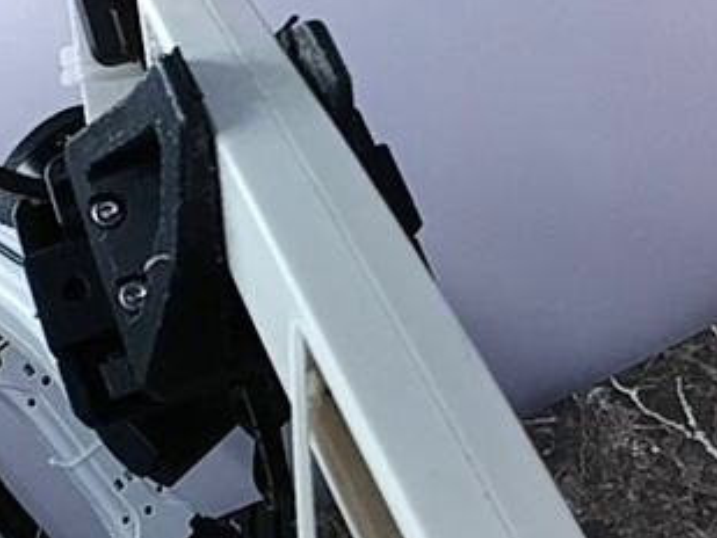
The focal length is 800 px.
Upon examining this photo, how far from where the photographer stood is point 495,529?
3.52 inches

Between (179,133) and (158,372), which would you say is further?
(158,372)

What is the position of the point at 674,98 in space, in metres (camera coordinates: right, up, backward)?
(0.305, 0.169, -0.722)

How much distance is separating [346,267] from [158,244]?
0.054 m

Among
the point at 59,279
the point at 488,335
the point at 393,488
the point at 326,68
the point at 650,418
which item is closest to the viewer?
the point at 393,488

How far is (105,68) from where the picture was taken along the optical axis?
0.215m

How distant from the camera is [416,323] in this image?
4.19 inches

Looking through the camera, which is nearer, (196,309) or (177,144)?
(177,144)

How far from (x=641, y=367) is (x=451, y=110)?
12.10 inches

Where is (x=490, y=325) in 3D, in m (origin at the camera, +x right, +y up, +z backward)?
(0.131, -0.055, -0.777)

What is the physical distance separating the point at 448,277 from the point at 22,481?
19.79 inches

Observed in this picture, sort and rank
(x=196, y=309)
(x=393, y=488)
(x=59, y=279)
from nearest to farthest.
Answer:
(x=393, y=488)
(x=196, y=309)
(x=59, y=279)

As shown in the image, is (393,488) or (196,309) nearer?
(393,488)

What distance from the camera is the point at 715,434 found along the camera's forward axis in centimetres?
61.6

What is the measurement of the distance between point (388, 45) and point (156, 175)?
546 millimetres

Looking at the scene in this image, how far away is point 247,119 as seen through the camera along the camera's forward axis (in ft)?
0.420

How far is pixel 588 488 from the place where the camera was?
63.1 cm

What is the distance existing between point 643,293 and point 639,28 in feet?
0.873

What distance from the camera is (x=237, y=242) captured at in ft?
0.445

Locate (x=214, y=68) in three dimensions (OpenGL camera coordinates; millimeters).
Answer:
(-25, 36, -136)

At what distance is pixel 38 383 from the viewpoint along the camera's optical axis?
50.4 centimetres

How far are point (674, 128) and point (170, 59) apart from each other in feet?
2.291

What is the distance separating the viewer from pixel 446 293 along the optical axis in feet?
2.499
